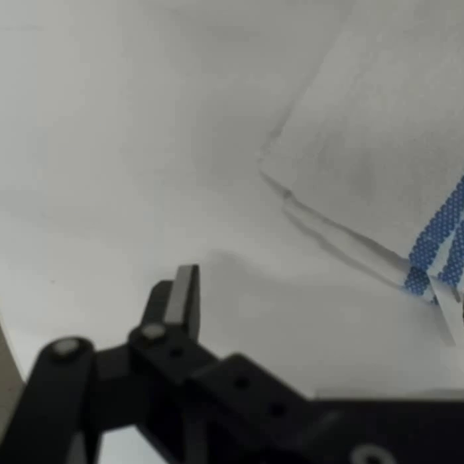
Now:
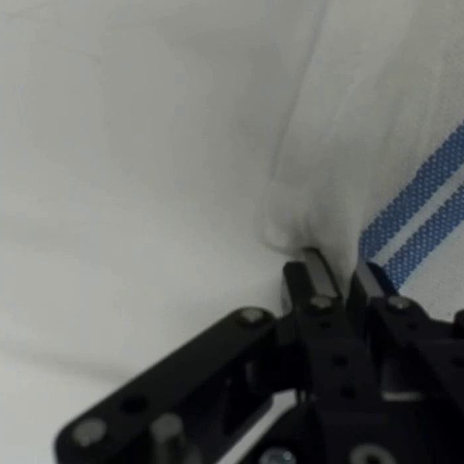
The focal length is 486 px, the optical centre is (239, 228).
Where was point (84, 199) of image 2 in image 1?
[163, 150]
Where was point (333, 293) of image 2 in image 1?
on the gripper
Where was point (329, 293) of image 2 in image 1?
on the gripper
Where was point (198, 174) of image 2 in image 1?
[270, 123]
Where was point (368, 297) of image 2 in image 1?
on the gripper
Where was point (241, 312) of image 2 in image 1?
on the gripper
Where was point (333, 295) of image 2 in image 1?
on the gripper
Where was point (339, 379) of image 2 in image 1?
on the gripper
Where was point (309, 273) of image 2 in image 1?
on the gripper
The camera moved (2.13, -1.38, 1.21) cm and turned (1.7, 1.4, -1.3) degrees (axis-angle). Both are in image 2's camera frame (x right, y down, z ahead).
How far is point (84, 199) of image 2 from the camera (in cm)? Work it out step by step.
Same point in image 1: (163, 150)
Lens distortion: small
Without the rotation = (163, 150) rotated by (-1.7, -1.4, 1.3) degrees = (153, 163)
Disparity in x = 153 − 84 = 69 px
Pixels from centre = 153 − 239 = -86 px
Depth = (focal length × move right − pixels from centre × move ahead) ÷ disparity = (486 × 2.13 − (-86) × 1.21) ÷ 69 = (1035.18 − (-104.06)) ÷ 69 = 1139.24 ÷ 69 = 16.5 cm
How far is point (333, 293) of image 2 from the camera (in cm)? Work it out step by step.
Same point in image 1: it moves with the camera, so can't triangulate
Depth ≈ 13.6 cm
